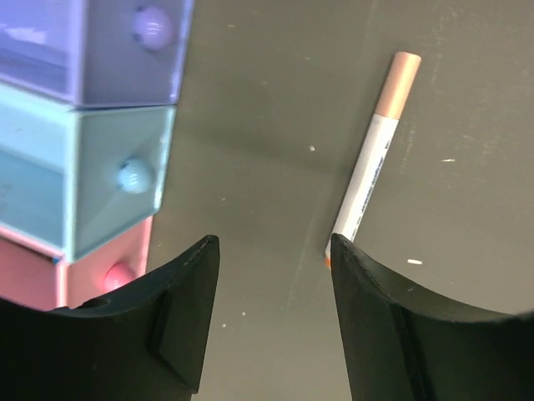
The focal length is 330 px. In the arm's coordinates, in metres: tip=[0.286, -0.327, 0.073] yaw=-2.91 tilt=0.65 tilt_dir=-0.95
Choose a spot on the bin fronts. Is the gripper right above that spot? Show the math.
Bin fronts: pixel (84, 167)
Spot straight below the gripper: (299, 208)
Offset right in the picture ~ -0.081 m
Offset up in the picture ~ 0.036 m
Picture right, in the arm's axes = (cos(yaw), sin(yaw)) = (cos(-2.91), sin(-2.91)) = (-0.973, -0.230)
Picture up, in the arm's axes = (-sin(yaw), cos(yaw)) = (0.230, -0.973)
Move = offset right * picture right + offset up * picture up = -0.081 * (-0.973, -0.230) + 0.036 * (0.230, -0.973) = (0.087, -0.016) m
Goal = tip + move = (0.286, -0.327) + (0.087, -0.016) = (0.373, -0.343) m
Length of the move = sqrt(0.087**2 + (-0.016)**2) = 0.088 m
Lined up (within 0.02 m)? 0.088 >= 0.02, so no
